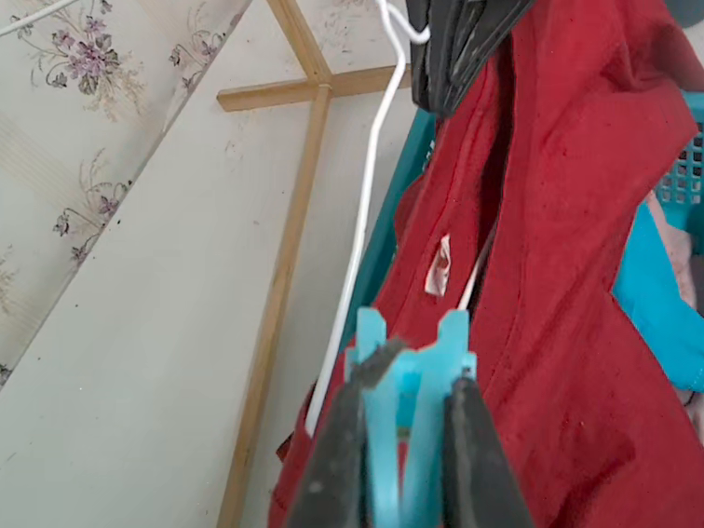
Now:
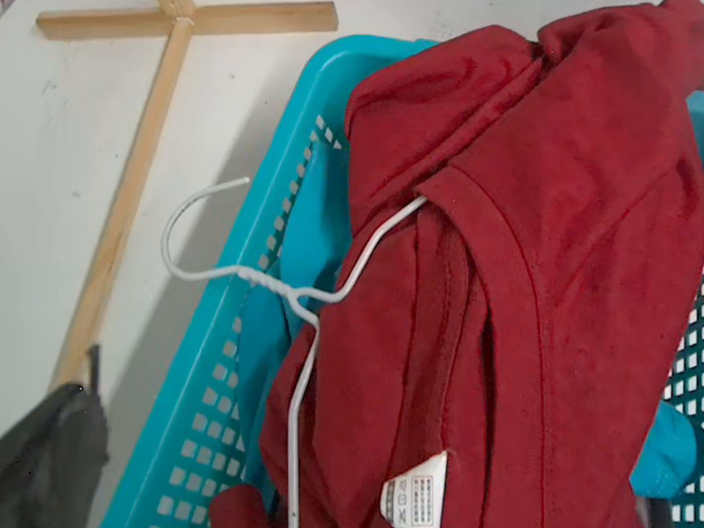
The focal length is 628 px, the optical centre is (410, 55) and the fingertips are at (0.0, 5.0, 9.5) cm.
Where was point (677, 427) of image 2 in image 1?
out of view
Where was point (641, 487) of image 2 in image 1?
[675, 374]
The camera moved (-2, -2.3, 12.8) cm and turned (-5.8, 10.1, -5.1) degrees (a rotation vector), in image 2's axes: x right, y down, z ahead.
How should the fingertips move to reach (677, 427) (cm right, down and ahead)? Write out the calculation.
Match in image 1: out of view, so can't triangulate
Estimated depth ≈ 27.8 cm
Right of the camera ≈ 11.9 cm
Down from the camera ≈ 15.5 cm
From the fingertips = (right, down, depth) - fingertips = (11.9, 15.5, 27.8) - (0.0, 5.0, 9.5) = (11.9, 10.5, 18.3) cm
Between the fingers? no
